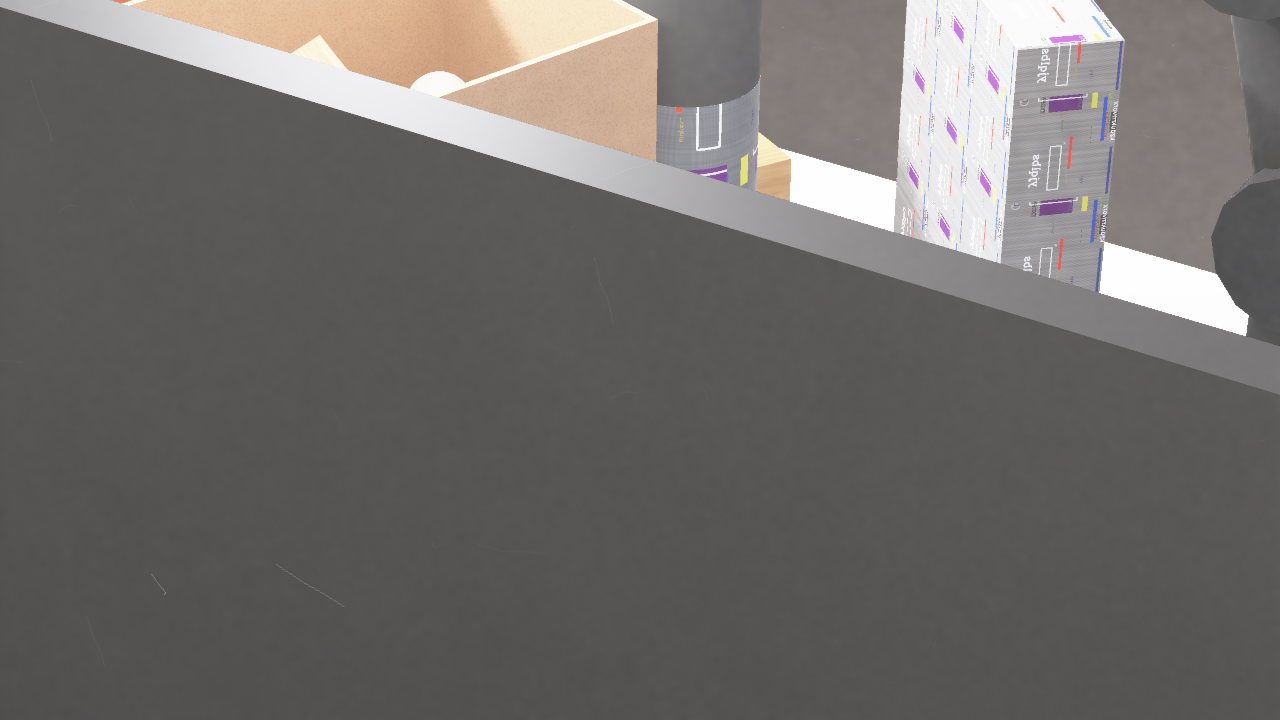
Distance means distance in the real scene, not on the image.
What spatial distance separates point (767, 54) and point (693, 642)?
134.38 inches

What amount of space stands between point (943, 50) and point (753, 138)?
0.193m

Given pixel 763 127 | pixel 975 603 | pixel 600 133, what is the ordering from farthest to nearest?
pixel 763 127 > pixel 600 133 > pixel 975 603

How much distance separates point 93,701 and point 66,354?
0.132 metres

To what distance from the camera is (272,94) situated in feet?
2.766

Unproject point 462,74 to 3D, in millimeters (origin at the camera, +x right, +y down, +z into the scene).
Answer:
(-107, -172, 1898)

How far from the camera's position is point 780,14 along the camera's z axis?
433.3 centimetres

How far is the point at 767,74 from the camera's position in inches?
164.45

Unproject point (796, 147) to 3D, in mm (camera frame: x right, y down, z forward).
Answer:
(199, -271, 4003)

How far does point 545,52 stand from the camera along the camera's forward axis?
182.0cm

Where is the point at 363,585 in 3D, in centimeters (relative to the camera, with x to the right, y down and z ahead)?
(-8.0, 6.6, 91.4)

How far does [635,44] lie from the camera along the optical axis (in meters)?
1.728

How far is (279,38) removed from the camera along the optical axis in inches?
71.60

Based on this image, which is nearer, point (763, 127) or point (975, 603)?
point (975, 603)

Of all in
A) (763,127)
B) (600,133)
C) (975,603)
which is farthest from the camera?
(763,127)

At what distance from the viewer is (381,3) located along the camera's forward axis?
1858mm

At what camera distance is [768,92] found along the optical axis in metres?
4.132

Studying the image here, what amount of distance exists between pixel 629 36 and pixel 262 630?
0.824m

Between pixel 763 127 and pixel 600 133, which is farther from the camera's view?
pixel 763 127

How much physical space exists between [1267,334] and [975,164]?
0.567 ft

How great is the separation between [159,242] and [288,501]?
8.5 centimetres

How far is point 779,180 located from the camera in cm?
195.7

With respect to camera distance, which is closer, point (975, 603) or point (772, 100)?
point (975, 603)
